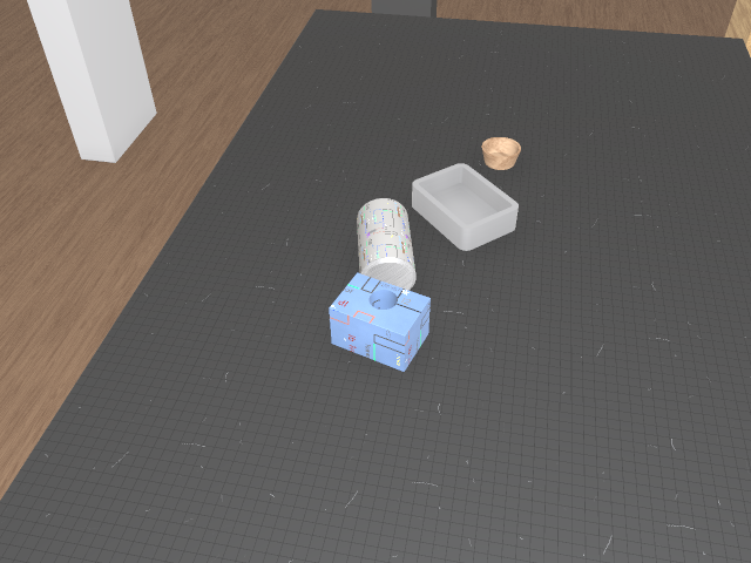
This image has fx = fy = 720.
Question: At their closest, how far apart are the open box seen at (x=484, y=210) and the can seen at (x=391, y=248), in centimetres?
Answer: 4.3

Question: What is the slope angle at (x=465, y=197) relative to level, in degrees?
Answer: 0

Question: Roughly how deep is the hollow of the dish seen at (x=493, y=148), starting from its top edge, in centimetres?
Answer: 2.1

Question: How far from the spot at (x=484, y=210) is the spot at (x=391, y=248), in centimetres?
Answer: 20.3

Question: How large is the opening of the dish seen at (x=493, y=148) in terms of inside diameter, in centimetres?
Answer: 5.1

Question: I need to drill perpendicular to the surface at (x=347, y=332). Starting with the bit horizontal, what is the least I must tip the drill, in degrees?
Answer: 0

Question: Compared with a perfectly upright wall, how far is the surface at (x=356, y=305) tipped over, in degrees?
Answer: 90

